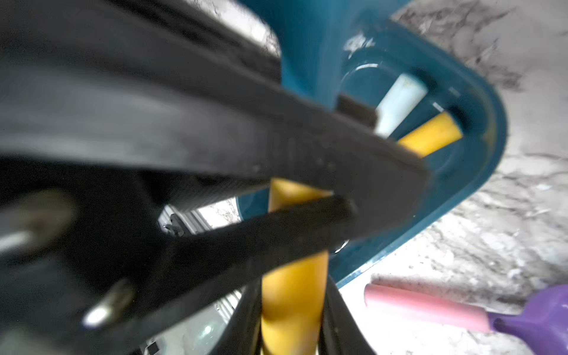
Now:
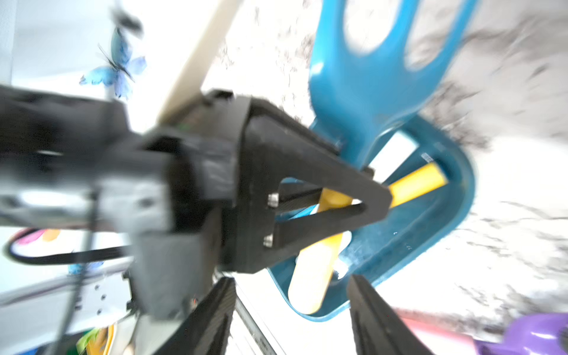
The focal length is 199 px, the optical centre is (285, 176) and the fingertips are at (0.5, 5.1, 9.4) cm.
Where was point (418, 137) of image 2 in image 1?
[427, 79]
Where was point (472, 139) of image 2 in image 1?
[501, 75]
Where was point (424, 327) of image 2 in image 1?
[430, 299]
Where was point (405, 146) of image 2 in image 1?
[414, 92]
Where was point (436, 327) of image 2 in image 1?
[442, 298]
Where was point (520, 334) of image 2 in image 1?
[543, 306]
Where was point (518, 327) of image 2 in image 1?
[540, 299]
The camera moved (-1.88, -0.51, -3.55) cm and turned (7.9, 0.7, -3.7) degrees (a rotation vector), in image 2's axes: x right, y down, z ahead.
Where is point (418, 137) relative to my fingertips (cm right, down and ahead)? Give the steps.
In image 1: (427, 79)
Lens distortion: small, but non-square pixels can throw off triangulation
Estimated depth ≈ 20.1 cm
Right of the camera ≈ 13.4 cm
Down from the camera ≈ -3.7 cm
Offset = (right, down, depth) − fingertips = (13.4, -3.7, 20.1) − (0.5, 5.1, 9.4) = (12.9, -8.8, 10.7) cm
Would the fingertips close on that exact spot? no
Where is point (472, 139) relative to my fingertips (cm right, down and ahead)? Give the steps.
In image 1: (501, 75)
Lens distortion: small
Without the rotation = (501, 75) rotated by (-7.9, -0.7, 3.7) degrees = (490, 121)
Parallax in x = 490 − 472 = 18 px
Pixels from centre = 490 − 285 = 205 px
Depth = (focal length × move right − pixels from centre × move ahead) / parallax = (199 × (-1.88) − 205 × (-3.55)) / 18 = (-374.12 − (-727.75)) / 18 = 353.63 / 18 = 19.6 cm
Right of the camera ≈ 18.5 cm
Down from the camera ≈ -3.4 cm
Offset = (right, down, depth) − fingertips = (18.5, -3.4, 19.6) − (0.5, 5.1, 9.4) = (18.0, -8.5, 10.2) cm
Would the fingertips close on that exact spot? no
